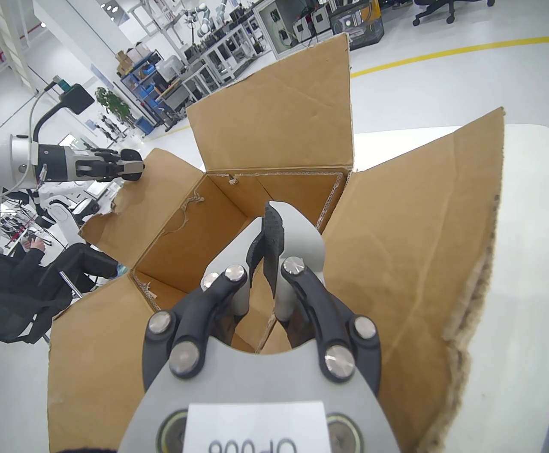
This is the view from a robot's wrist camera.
Input: Between the spot at <437, 256> and the spot at <233, 418>, what's closest to the camera?
A: the spot at <233, 418>
B: the spot at <437, 256>
Output: A
Input: Is it the case that the spot at <331, 179> is closer to the camera than the spot at <62, 133>?
A: No
B: Yes
Output: B
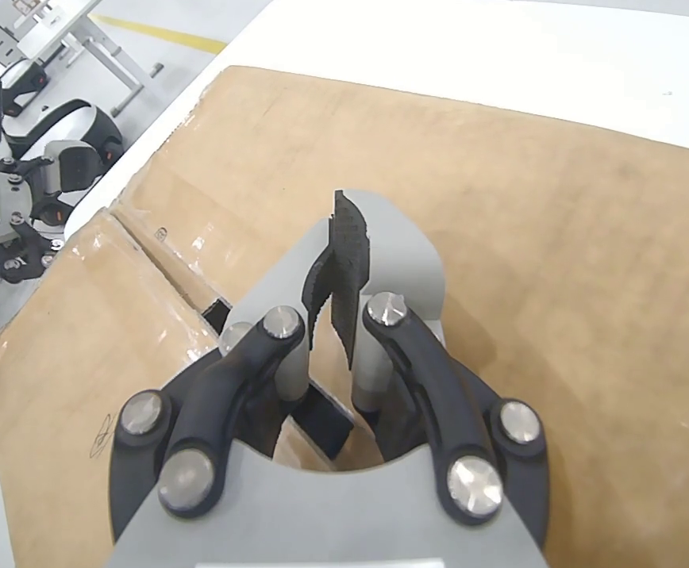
Input: Between the spot at <283, 145> and the spot at <529, 525>, what's closest to the camera?
A: the spot at <529, 525>
B: the spot at <283, 145>
Output: A
Input: Is it the case that the spot at <266, 98> is closer to the camera than the spot at <239, 398>?
A: Yes
B: No
Output: B
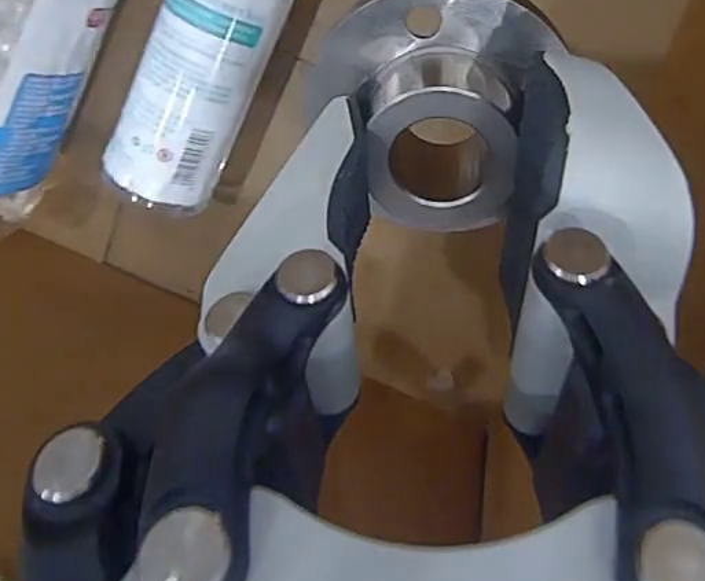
Input: Between the spot at <219, 297> and the spot at <379, 507>, what's closest to the camera?
A: the spot at <219, 297>
B: the spot at <379, 507>
Output: A
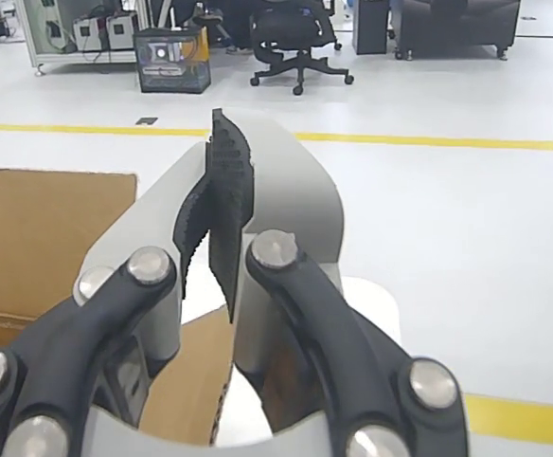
Input: Between the spot at <300, 196> and the spot at <104, 134>, what's closest to the camera?
A: the spot at <300, 196>
B: the spot at <104, 134>
Output: A
